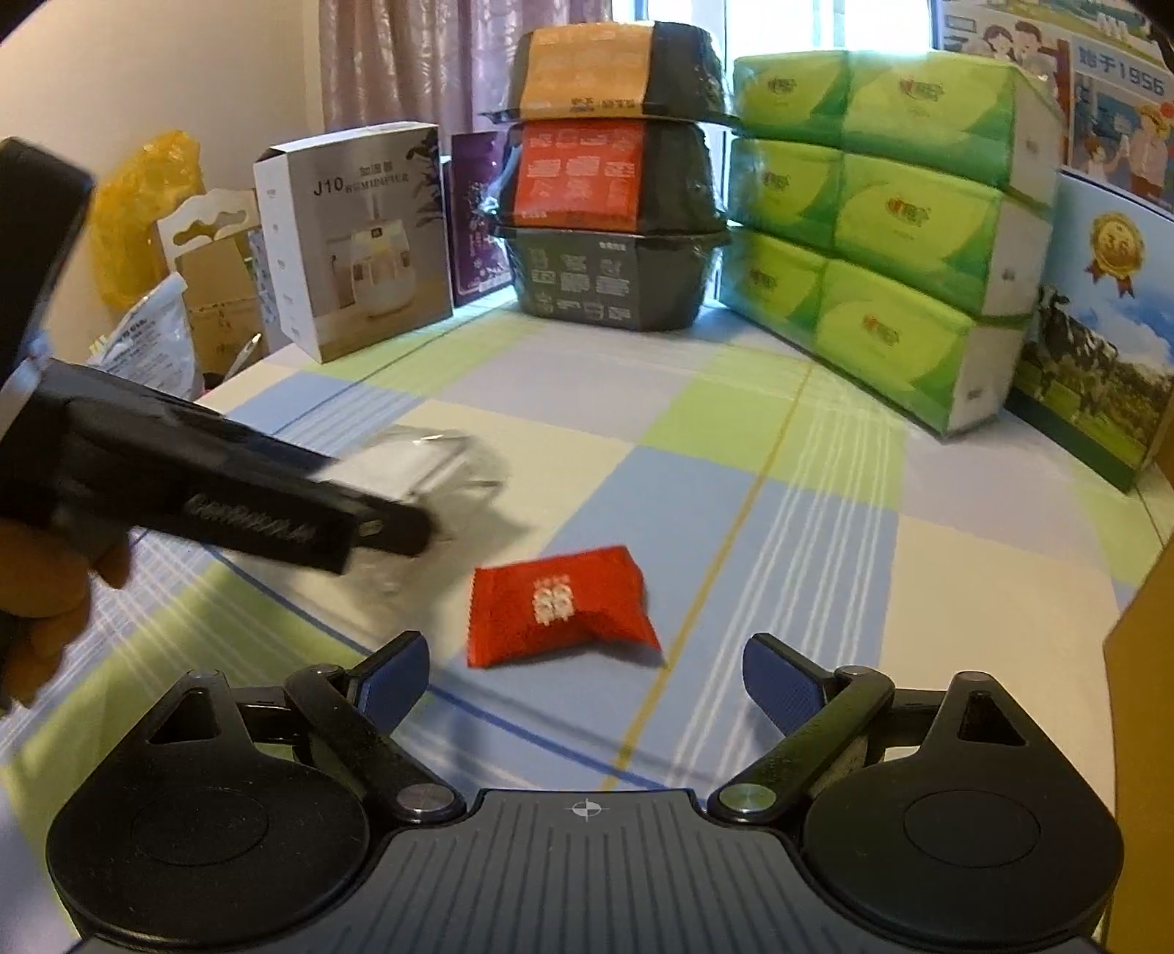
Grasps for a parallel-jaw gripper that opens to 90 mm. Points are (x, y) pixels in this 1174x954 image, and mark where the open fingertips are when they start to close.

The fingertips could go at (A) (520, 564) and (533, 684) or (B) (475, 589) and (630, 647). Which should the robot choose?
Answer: A

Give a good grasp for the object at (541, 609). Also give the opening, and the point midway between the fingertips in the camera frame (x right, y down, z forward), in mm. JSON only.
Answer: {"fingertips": [[511, 699], [624, 542]], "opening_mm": 85, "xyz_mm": [-4, 38, 201]}

